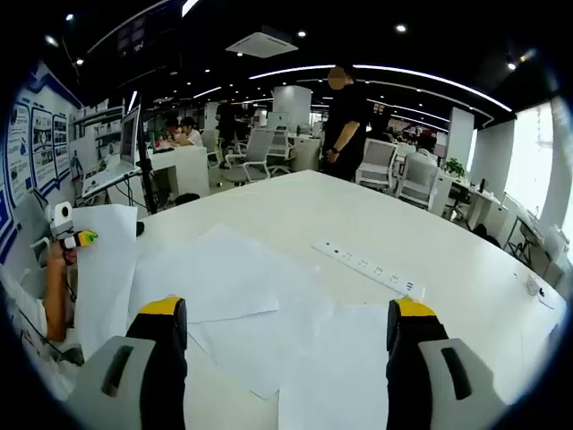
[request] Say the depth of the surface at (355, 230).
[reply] ~1.7 ft
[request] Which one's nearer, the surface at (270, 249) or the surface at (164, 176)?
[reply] The surface at (270, 249)
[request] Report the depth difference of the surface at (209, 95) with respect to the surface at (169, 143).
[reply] ~8.2 ft
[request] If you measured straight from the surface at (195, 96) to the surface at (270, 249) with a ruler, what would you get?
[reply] ~21.0 ft
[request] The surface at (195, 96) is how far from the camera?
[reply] ~15.1 ft
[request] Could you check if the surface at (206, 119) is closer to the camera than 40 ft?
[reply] Yep
